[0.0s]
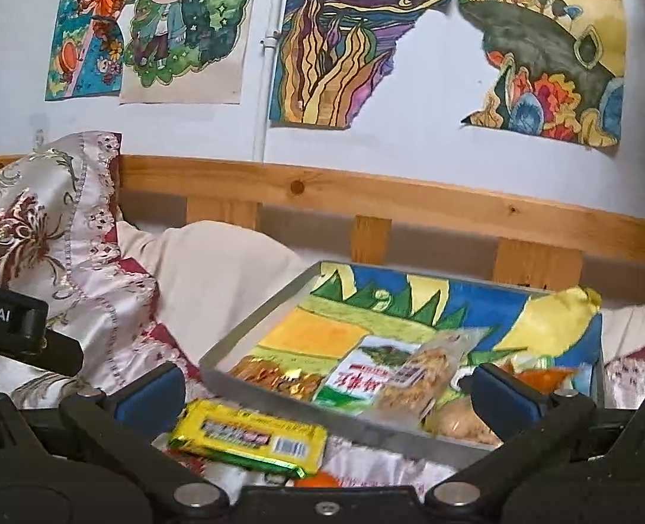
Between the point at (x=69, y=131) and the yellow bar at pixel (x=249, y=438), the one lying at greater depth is the point at (x=69, y=131).
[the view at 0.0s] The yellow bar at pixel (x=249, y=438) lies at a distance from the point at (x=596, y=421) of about 10.5 inches.
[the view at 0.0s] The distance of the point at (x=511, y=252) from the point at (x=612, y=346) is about 7.2 inches.
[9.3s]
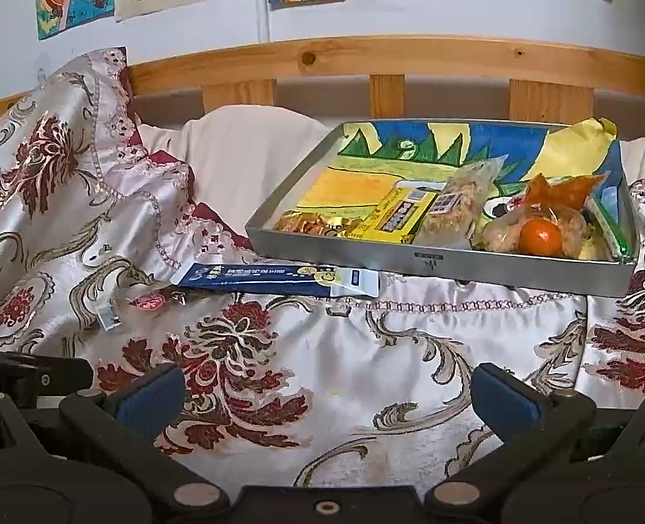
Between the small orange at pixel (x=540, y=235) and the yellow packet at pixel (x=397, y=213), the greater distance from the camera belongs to the yellow packet.
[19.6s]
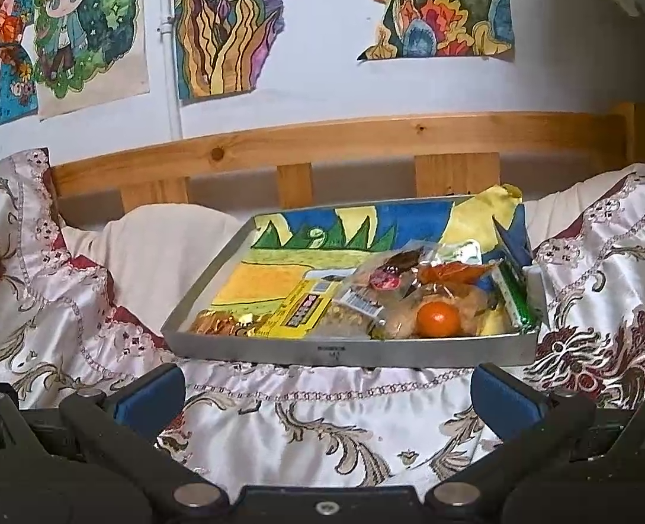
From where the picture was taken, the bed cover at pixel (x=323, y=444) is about 11.1 inches away.
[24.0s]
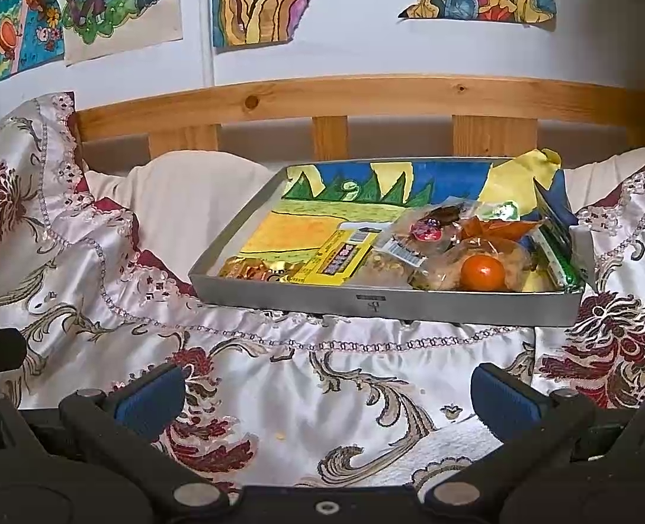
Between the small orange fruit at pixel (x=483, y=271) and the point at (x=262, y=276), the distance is 8.1 inches.
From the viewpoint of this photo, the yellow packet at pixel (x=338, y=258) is 15.7 inches away.
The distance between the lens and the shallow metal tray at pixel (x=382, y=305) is 13.7 inches.
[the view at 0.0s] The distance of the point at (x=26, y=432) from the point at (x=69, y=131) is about 35.2 inches.
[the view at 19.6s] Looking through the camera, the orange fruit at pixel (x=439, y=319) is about 12.7 inches away.
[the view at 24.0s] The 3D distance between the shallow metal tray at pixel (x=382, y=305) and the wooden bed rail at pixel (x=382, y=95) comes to 12.5 inches.
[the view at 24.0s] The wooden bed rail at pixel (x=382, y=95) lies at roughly 21.3 inches from the camera.
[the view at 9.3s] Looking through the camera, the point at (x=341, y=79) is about 22.5 inches away.
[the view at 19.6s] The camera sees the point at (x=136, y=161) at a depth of 24.5 inches.
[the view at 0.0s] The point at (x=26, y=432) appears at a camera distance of 2.5 inches.
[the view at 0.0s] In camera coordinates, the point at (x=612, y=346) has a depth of 15.0 inches.
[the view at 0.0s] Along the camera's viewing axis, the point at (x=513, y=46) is 20.6 inches out.
